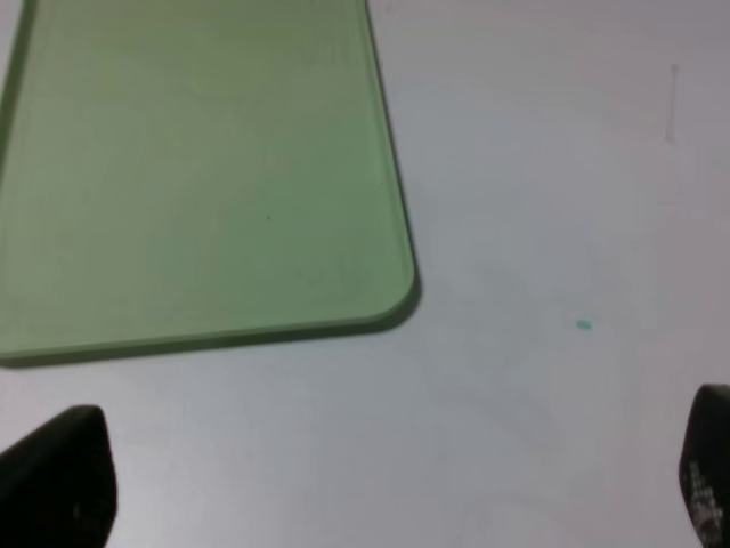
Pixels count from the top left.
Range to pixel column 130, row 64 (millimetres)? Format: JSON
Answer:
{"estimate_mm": 529}
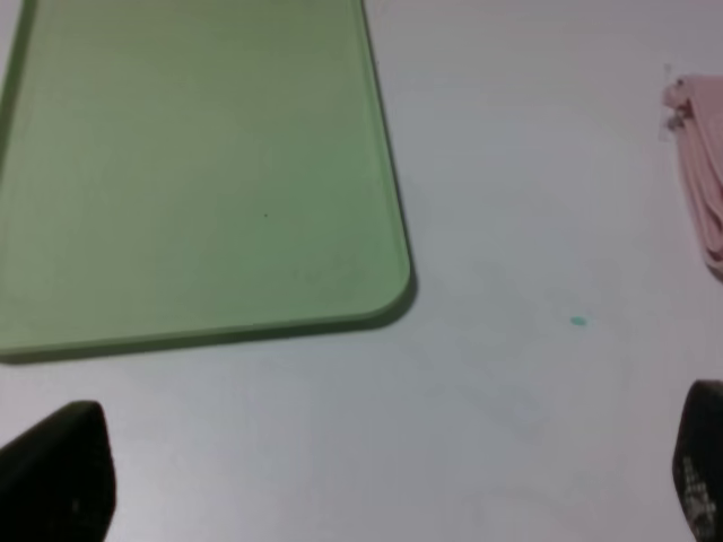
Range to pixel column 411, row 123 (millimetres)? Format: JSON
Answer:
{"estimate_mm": 496}
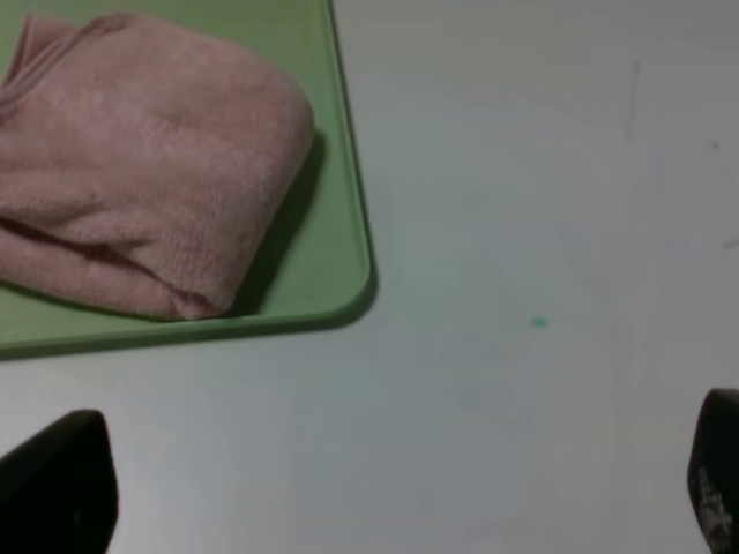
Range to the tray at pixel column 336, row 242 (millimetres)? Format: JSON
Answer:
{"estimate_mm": 433}
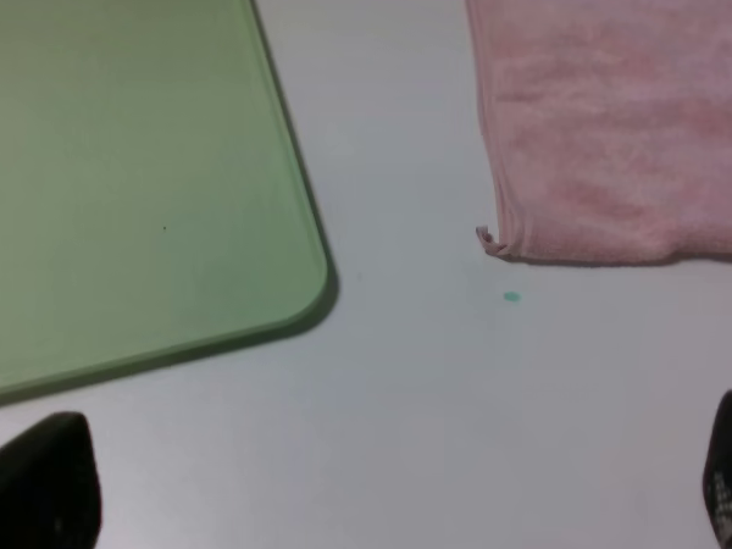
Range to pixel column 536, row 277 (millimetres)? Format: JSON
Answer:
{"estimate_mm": 417}
